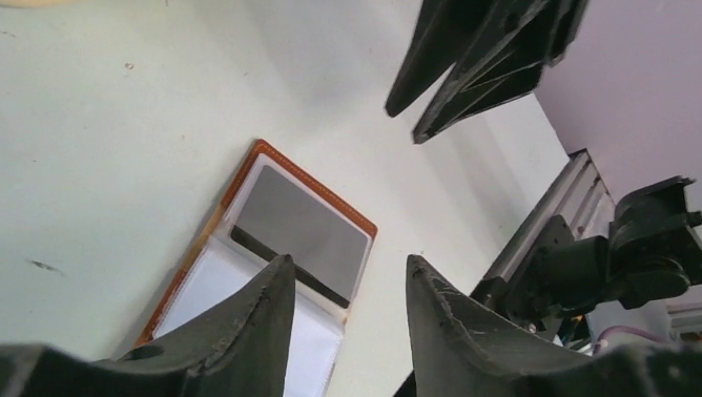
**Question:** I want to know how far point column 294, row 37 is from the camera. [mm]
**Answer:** roughly 342 millimeters

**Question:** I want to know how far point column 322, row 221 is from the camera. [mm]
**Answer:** roughly 282 millimeters

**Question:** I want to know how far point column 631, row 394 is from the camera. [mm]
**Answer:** roughly 32 millimeters

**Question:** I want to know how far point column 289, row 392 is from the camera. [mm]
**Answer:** roughly 232 millimeters

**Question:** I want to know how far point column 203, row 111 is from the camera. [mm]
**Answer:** roughly 268 millimeters

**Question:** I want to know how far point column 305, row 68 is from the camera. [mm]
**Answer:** roughly 338 millimeters

